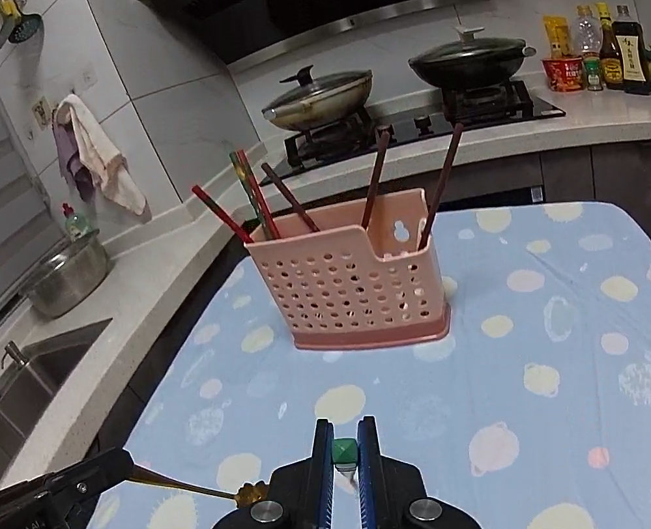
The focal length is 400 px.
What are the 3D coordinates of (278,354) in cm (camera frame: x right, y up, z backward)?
(-5.7, -10.7, -47.9)

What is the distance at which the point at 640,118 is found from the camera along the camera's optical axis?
2.091ft

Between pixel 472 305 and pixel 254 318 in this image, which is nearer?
pixel 472 305

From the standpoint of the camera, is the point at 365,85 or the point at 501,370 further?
the point at 365,85

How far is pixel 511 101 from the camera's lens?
90.6cm

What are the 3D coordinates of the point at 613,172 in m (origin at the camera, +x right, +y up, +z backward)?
(0.611, 0.228, -0.699)

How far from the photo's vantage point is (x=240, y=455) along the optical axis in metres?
0.360

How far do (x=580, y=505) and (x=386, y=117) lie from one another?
1212 millimetres

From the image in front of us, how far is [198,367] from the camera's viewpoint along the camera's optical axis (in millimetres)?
519

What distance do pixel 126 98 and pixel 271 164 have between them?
51.2cm

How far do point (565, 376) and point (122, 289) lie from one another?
0.794 m

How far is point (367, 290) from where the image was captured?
0.397 meters

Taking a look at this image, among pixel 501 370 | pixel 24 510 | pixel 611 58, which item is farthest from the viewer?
pixel 611 58

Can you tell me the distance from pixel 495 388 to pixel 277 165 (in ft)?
3.071

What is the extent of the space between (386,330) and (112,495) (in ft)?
1.208

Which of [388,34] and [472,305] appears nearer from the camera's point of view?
[472,305]

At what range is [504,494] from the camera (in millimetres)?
235

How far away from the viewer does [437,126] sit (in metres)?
0.925

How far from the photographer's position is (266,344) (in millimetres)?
501

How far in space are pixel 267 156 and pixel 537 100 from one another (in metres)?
0.892

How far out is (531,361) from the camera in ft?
1.081

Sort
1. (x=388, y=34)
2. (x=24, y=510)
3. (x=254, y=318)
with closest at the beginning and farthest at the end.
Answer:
1. (x=24, y=510)
2. (x=254, y=318)
3. (x=388, y=34)

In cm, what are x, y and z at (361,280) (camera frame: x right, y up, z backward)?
(3.5, -1.5, -39.2)
